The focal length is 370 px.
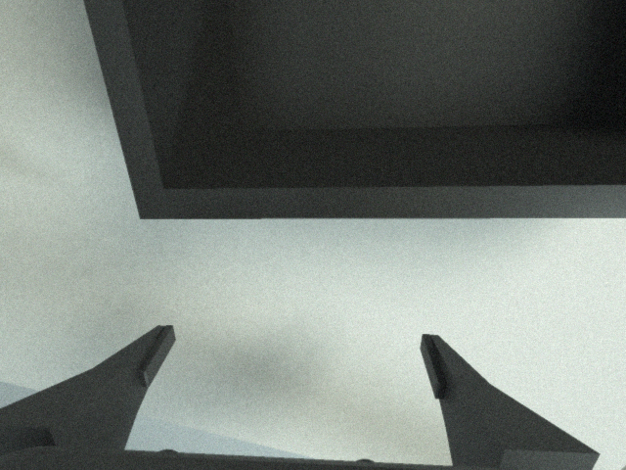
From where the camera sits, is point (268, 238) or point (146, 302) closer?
point (268, 238)

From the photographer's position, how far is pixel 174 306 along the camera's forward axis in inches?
7.20

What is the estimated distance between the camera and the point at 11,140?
151 millimetres

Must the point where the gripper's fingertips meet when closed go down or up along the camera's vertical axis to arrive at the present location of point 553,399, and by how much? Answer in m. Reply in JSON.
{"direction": "down", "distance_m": 0.053}

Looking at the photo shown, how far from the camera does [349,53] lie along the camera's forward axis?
0.125 m

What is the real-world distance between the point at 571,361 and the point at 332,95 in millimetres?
171

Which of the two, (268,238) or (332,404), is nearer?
(268,238)

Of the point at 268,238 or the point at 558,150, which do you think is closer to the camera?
the point at 558,150

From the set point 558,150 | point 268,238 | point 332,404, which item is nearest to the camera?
point 558,150

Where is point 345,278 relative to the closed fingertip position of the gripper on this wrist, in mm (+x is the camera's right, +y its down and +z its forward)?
(21, -13, 49)

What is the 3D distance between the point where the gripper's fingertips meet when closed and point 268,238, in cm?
5.5

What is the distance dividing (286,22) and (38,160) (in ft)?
0.387

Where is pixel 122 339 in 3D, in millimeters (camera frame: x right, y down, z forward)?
(-101, 56, 195)

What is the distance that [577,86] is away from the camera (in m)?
0.125

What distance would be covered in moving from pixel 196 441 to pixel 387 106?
1523 millimetres

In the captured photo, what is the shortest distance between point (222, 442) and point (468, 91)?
59.06 inches

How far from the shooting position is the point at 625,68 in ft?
0.398

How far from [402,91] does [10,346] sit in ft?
0.791

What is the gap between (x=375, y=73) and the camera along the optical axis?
0.128 metres

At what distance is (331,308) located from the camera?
0.579ft

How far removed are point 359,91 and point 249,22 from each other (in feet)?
0.144

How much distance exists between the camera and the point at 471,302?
0.169 m

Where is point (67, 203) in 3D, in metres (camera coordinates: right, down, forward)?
(-0.109, -0.014, 0.162)

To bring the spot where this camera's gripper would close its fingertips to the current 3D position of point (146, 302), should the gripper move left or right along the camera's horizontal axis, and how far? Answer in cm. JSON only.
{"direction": "left", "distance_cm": 7.8}

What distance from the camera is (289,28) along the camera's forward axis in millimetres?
124

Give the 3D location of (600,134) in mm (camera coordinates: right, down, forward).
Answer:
(88, -31, 112)

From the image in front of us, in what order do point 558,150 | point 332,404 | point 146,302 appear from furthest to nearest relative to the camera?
point 332,404 > point 146,302 > point 558,150
